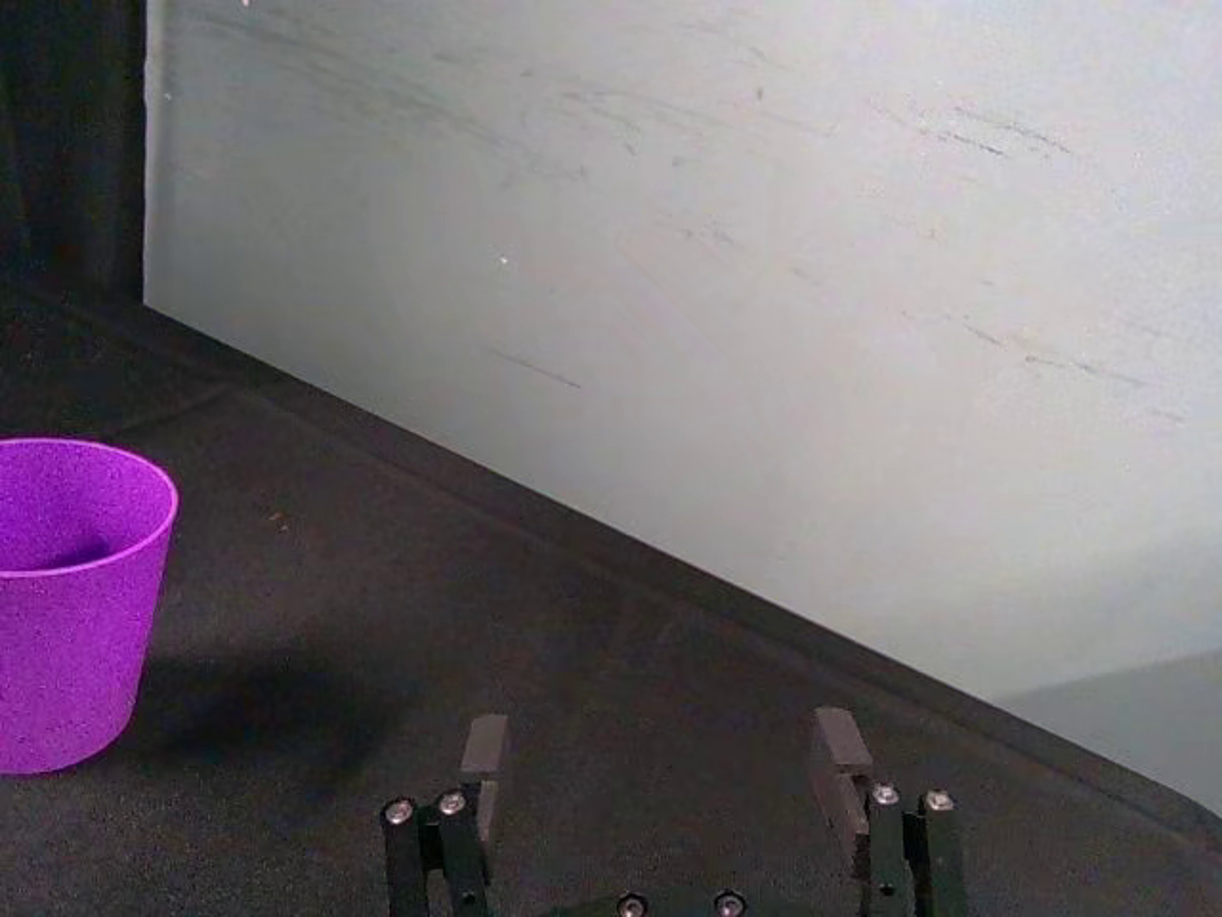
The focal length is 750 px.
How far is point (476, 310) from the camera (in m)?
0.748
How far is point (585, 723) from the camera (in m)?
0.309
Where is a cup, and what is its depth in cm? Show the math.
Pixel: (86, 507)
Edge pixels: (88, 442), (88, 755)
Size in pixels = 755 - 442 = 313 px
Actual size ≈ 9.4 cm
Distance = focal length * actual size / size in pixels = 750 * 9.4 / 313 = 22.5 cm
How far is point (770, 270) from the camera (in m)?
0.649
